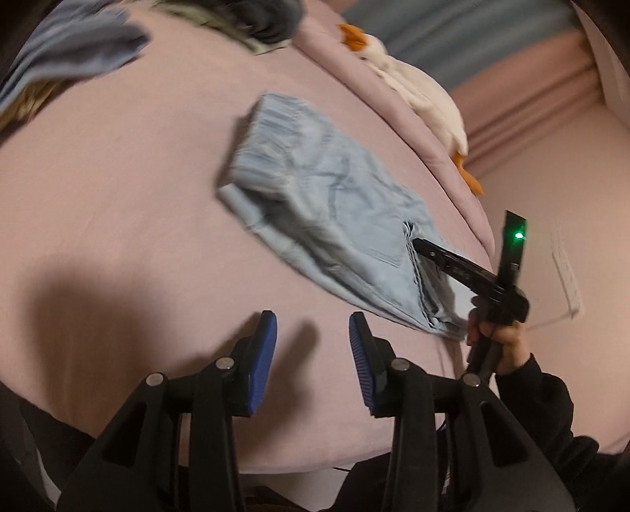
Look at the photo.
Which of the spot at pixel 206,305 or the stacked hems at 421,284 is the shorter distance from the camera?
The spot at pixel 206,305, by the look of it.
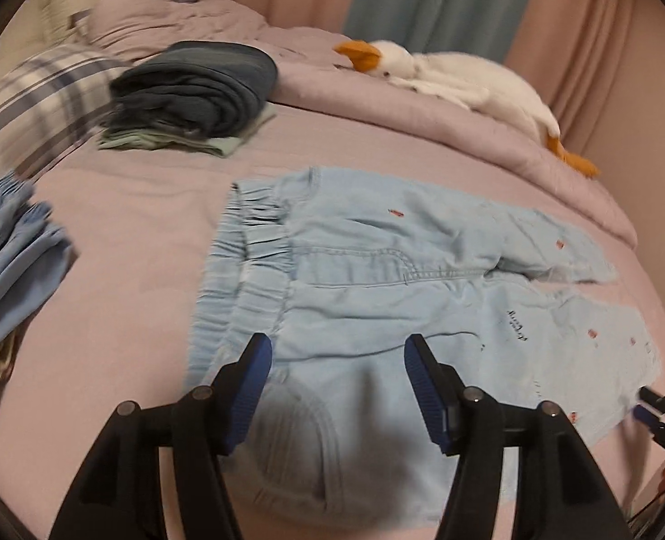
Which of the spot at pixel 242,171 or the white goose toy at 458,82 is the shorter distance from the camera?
The spot at pixel 242,171, by the look of it.
